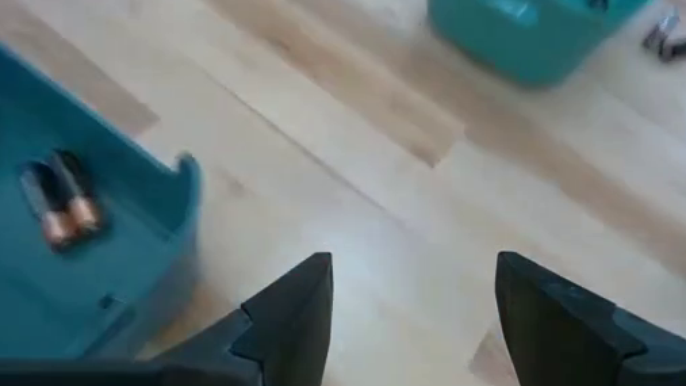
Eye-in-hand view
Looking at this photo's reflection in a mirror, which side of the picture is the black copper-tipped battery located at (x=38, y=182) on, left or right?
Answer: Right
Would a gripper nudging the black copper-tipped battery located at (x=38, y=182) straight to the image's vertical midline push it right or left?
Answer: Right
